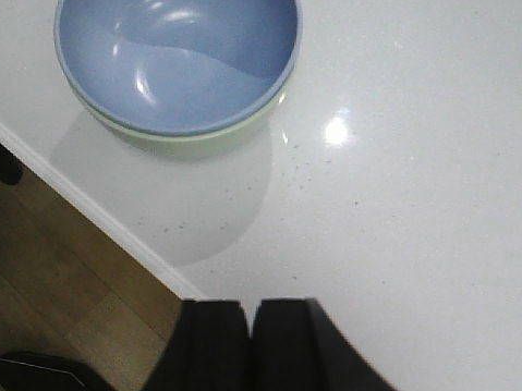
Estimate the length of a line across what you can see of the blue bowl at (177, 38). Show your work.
Real span ≈ 13.3 cm
Edges: (56, 41), (298, 41)
Apparent span = 298 - 56 = 242 px
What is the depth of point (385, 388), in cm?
8.2
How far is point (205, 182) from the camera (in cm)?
33.8
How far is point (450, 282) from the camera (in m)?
0.311
